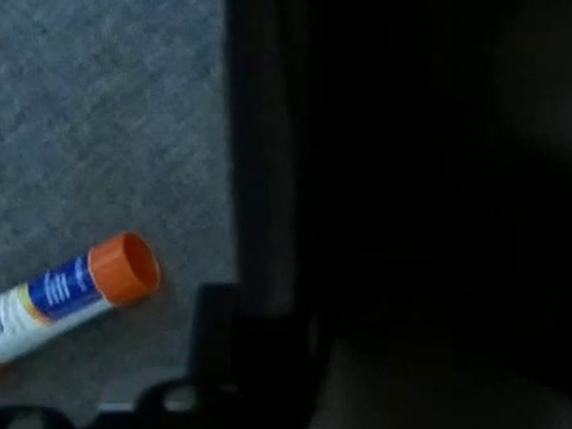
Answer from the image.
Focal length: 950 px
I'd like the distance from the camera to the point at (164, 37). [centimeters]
About 39.8 cm
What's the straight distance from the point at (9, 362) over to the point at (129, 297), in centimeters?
About 7.6 cm
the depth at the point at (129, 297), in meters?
About 0.380 m
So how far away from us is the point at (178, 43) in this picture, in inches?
About 15.7 in
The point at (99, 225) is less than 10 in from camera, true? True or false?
False
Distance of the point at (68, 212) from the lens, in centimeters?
About 40.5 cm
